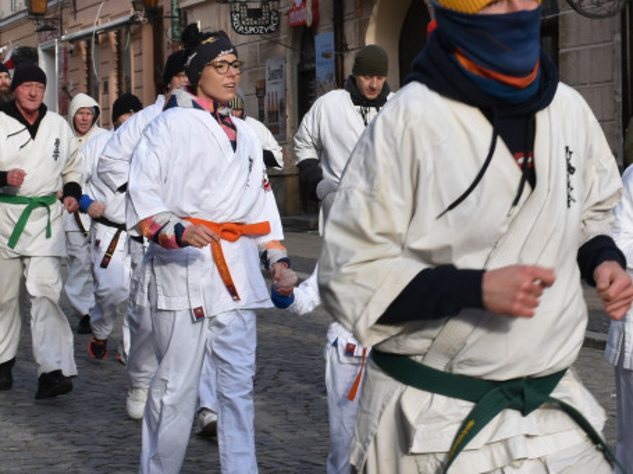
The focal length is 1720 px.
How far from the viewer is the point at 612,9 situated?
17.9m

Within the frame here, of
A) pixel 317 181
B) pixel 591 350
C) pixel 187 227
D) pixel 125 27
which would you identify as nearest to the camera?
pixel 187 227

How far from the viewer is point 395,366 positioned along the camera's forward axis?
356cm

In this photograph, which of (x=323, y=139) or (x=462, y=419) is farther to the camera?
(x=323, y=139)

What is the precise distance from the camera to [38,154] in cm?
1120

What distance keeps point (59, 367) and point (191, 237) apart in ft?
13.6

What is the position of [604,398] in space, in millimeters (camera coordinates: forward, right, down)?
(10152, 1711, 958)

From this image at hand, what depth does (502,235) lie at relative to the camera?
140 inches

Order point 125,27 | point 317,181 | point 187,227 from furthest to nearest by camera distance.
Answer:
point 125,27, point 317,181, point 187,227

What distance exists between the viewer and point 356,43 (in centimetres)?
2426

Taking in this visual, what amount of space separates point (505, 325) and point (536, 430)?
0.22 metres

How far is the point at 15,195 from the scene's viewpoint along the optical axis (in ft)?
36.3

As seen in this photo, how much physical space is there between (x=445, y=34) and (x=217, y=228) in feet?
12.6

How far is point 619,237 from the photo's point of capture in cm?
567

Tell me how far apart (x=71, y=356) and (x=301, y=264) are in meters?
8.95

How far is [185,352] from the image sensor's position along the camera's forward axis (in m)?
7.15

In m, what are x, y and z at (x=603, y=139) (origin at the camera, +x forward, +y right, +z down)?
(3.91, 0.65, -0.22)

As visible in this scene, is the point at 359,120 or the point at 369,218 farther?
the point at 359,120

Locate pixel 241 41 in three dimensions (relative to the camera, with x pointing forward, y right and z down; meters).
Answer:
(29.47, -1.26, -3.31)

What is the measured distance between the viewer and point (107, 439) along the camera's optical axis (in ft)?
30.0

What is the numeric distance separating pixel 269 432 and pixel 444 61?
5.83 meters

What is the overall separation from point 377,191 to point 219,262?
374 cm
